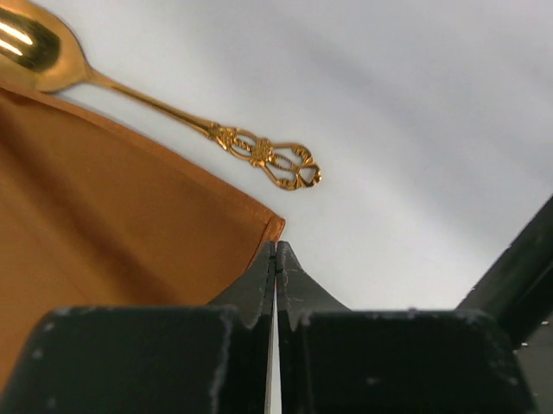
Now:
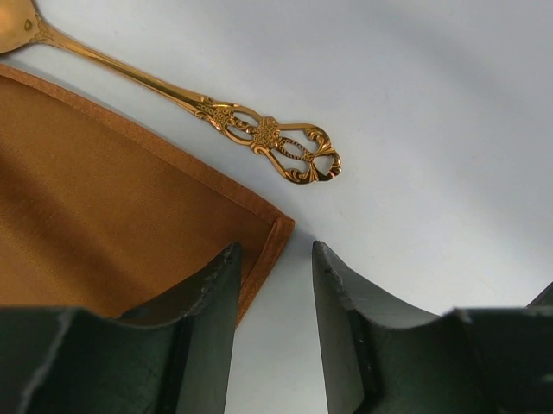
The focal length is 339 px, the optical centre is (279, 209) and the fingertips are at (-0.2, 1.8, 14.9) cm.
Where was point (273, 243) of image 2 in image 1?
[268, 239]
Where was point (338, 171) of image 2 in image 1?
[318, 179]
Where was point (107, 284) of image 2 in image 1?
[129, 278]
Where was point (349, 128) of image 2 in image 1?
[326, 146]
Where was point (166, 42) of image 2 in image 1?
[185, 81]
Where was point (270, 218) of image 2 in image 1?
[266, 218]
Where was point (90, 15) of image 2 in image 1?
[126, 61]
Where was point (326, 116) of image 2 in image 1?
[308, 138]
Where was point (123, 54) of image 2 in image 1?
[151, 91]
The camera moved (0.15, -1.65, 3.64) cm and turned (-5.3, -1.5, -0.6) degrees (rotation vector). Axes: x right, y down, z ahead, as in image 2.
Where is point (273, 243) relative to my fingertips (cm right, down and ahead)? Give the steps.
Same point in image 1: (268, 239)
Lens distortion: small
With the camera's turn undone = (268, 239) rotated by (5.3, 1.5, 0.6) degrees = (277, 207)
Parallax in y = 207 - 243 = -36 px
Pixels from centre = 207 - 209 = -2 px
Depth = (focal length · move down - pixels from centre · move ahead) / parallax = (339 · (-1.65) - (-2) · 3.64) / (-36) = (-559.35 - (-7.28)) / (-36) = -552.07 / (-36) = 15.3 cm
Right of the camera = (x - centre x) · depth / focal length = (273 - 279) · 15.3 / 339 = -0.3 cm
Down from the camera = (y - centre y) · depth / focal length = (243 - 209) · 15.3 / 339 = 1.5 cm
Offset = (right, down, depth) - fingertips = (-0.3, 1.5, 15.3) - (-0.2, 1.8, 14.9) = (-0.1, -0.3, 0.4) cm
Is that point where the fingertips would close? yes
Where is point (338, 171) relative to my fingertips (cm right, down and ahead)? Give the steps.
Same point in image 1: (318, 179)
Lens distortion: small
With the camera's turn undone = (318, 179) rotated by (5.3, 1.5, 0.6) degrees = (328, 147)
Parallax in y = 147 - 171 = -24 px
Pixels from centre = 147 - 209 = -62 px
Depth = (focal length · move down - pixels from centre · move ahead) / parallax = (339 · (-1.65) - (-62) · 3.64) / (-24) = (-559.35 - (-225.68)) / (-24) = -333.67 / (-24) = 13.9 cm
Right of the camera = (x - centre x) · depth / focal length = (338 - 279) · 13.9 / 339 = 2.4 cm
Down from the camera = (y - centre y) · depth / focal length = (171 - 209) · 13.9 / 339 = -1.6 cm
Offset = (right, down, depth) - fingertips = (2.4, -1.6, 13.9) - (-0.2, 1.8, 14.9) = (2.6, -3.4, -1.0) cm
Is that point where the fingertips would close? no
